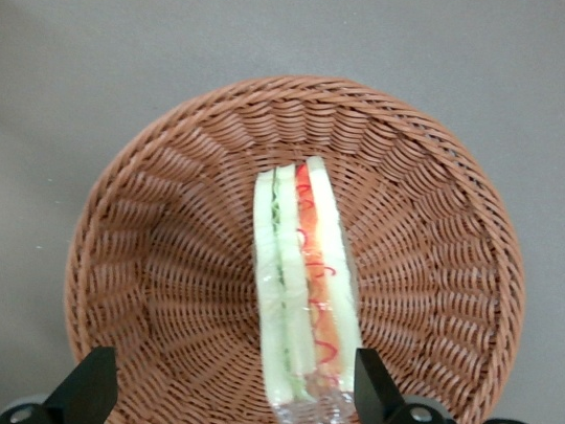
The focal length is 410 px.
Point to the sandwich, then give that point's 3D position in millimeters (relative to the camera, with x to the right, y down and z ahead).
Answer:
(306, 283), at (12, 37, 213)

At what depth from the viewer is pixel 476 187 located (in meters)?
0.251

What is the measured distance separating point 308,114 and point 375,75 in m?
0.075

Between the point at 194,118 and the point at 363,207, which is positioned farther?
the point at 363,207

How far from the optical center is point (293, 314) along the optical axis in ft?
0.665

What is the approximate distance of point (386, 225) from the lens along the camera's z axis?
29.3 centimetres

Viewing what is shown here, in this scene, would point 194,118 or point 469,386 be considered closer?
point 194,118

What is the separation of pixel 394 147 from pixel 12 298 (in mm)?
309

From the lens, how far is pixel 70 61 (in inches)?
11.51

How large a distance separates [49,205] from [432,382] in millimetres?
313

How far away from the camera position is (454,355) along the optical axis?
0.284 metres

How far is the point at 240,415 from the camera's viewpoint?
0.309 meters

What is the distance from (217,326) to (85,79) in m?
0.206

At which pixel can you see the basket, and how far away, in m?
[162,228], 0.295 m

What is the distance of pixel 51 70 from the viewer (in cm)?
29.3

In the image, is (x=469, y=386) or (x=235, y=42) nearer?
(x=469, y=386)

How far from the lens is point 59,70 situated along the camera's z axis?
0.293m

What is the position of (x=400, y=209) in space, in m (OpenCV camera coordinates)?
(0.084, -0.001, 0.295)

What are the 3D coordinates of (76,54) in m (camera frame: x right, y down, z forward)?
(-0.150, -0.114, 0.292)
